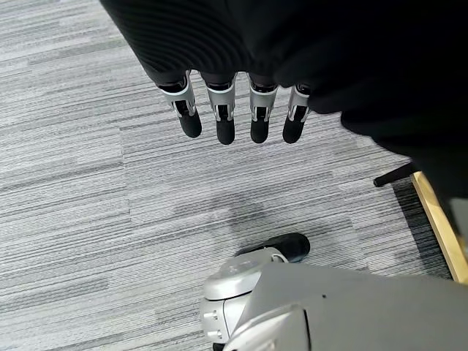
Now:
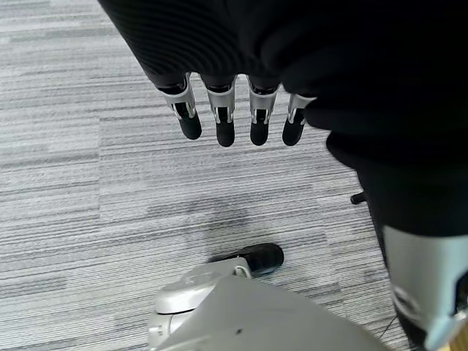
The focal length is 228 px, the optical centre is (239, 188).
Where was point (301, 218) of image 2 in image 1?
[324, 205]
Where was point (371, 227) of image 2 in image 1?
[398, 208]
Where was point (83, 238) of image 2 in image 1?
[119, 240]
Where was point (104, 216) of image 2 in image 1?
[135, 219]
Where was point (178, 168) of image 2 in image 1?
[197, 168]
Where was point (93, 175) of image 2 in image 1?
[120, 181]
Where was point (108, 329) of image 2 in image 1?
[151, 323]
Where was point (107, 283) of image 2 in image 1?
[146, 280]
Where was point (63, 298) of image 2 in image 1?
[107, 297]
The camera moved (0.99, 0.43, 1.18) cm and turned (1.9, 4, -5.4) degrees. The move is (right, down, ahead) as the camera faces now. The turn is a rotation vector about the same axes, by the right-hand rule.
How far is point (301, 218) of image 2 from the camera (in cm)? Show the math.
Same point in image 1: (324, 205)
Lens distortion: small
Corrected for the turn = (324, 205) rotated by (-1.9, -4, 5.4) degrees = (304, 219)
Disparity in x = 304 - 301 = 3 px, too small to triangulate
Depth by eye: about 57.5 cm
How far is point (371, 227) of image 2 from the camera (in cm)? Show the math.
Same point in image 1: (398, 208)
Lens distortion: small
Corrected for the turn = (398, 208) rotated by (-1.9, -4, 5.4) degrees = (373, 228)
Disparity in x = 373 - 371 = 2 px, too small to triangulate
Depth by eye: about 58.8 cm
